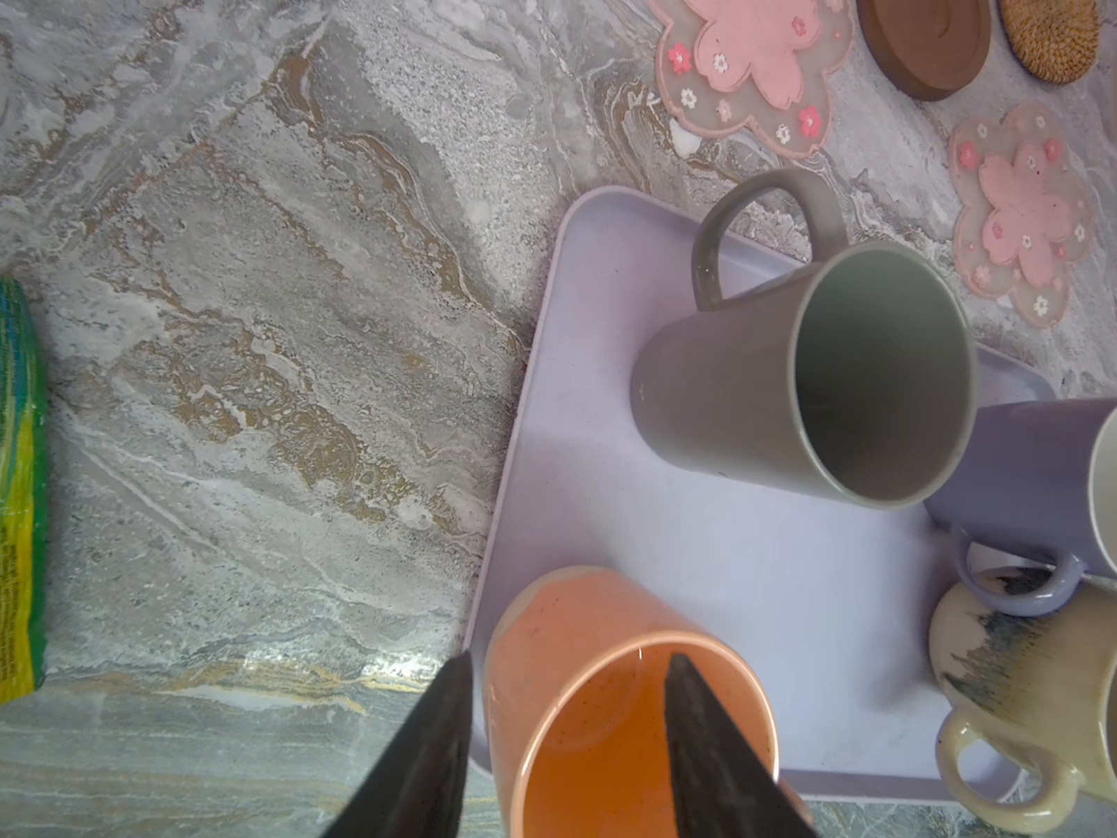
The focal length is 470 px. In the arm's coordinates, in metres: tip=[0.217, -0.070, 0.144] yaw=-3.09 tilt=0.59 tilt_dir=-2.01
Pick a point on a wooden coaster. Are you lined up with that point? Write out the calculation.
Wooden coaster: pixel (926, 36)
Going straight down, the gripper lands at: (478, 539)
Offset right in the image ≈ 0.290 m
Offset up in the image ≈ 0.292 m
Image right, in the arm's axes = (cos(yaw), sin(yaw)) = (cos(-3.09), sin(-3.09)) = (-0.999, -0.052)
Image up, in the arm's axes = (-sin(yaw), cos(yaw)) = (0.052, -0.999)
Move = offset right × image right + offset up × image up = 0.290 × (-0.999, -0.052) + 0.292 × (0.052, -0.999) = (-0.275, -0.307) m
Goal = tip + move = (0.217, -0.070) + (-0.275, -0.307) = (-0.058, -0.377) m
Length of the move = √((-0.275)² + (-0.307)²) = 0.412 m
Lined up (within 0.02 m)? 0.412 ≥ 0.02, so no
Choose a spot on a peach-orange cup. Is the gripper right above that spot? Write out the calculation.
Peach-orange cup: pixel (586, 638)
Going straight down, the gripper lands at: (478, 539)
Offset right in the image ≈ 0.023 m
Offset up in the image ≈ -0.013 m
Image right, in the arm's axes = (cos(yaw), sin(yaw)) = (cos(-3.09), sin(-3.09)) = (-0.999, -0.052)
Image up, in the arm's axes = (-sin(yaw), cos(yaw)) = (0.052, -0.999)
Move = offset right × image right + offset up × image up = 0.023 × (-0.999, -0.052) + (-0.013) × (0.052, -0.999) = (-0.024, 0.012) m
Goal = tip + move = (0.217, -0.070) + (-0.024, 0.012) = (0.193, -0.058) m
Length of the move = √((-0.024)² + 0.012²) = 0.027 m
Lined up (within 0.02 m)? 0.027 ≥ 0.02, so no
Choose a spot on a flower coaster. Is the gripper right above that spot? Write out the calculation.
Flower coaster: pixel (749, 56)
Going straight down, the gripper lands at: (478, 539)
Offset right in the image ≈ 0.157 m
Offset up in the image ≈ 0.255 m
Image right, in the arm's axes = (cos(yaw), sin(yaw)) = (cos(-3.09), sin(-3.09)) = (-0.999, -0.052)
Image up, in the arm's axes = (-sin(yaw), cos(yaw)) = (0.052, -0.999)
Move = offset right × image right + offset up × image up = 0.157 × (-0.999, -0.052) + 0.255 × (0.052, -0.999) = (-0.144, -0.263) m
Goal = tip + move = (0.217, -0.070) + (-0.144, -0.263) = (0.073, -0.333) m
Length of the move = √((-0.144)² + (-0.263)²) = 0.300 m
Lined up (within 0.02 m)? 0.300 ≥ 0.02, so no
